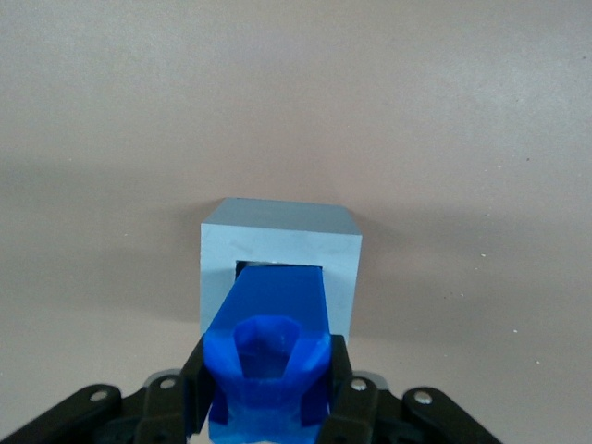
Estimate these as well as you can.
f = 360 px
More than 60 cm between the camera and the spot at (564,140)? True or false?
False
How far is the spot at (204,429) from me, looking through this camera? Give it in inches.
12.8 in
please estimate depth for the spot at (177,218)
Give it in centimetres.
27.7 cm
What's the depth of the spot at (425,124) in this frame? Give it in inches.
10.4 in
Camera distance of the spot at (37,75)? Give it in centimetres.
24.8 cm
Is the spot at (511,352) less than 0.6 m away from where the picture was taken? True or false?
True
